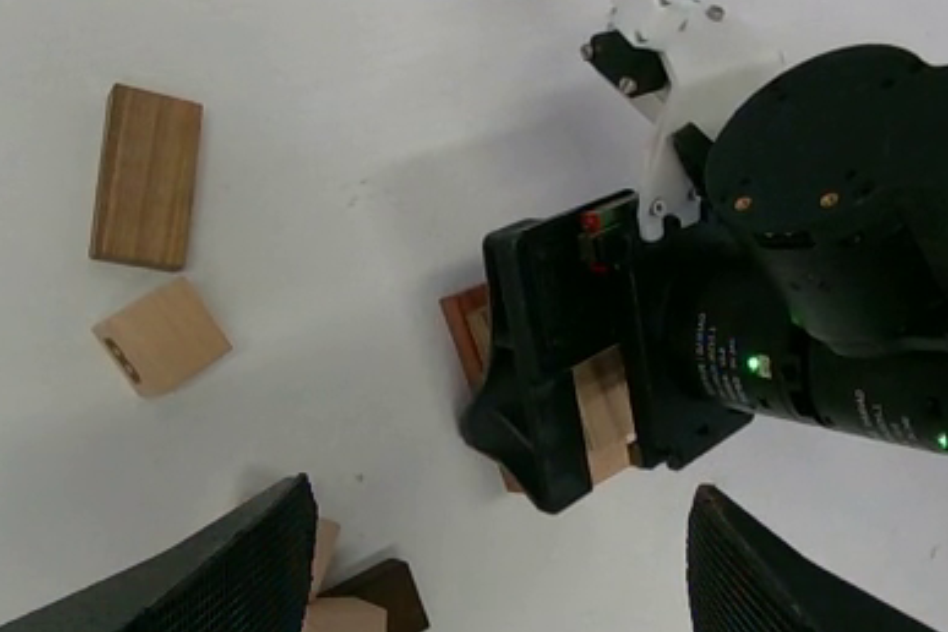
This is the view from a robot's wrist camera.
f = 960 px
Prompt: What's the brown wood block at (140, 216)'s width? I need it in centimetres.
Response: Maybe 3.0 centimetres.

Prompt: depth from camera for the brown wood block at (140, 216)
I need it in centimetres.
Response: The camera is 32.6 centimetres from the brown wood block at (140, 216).

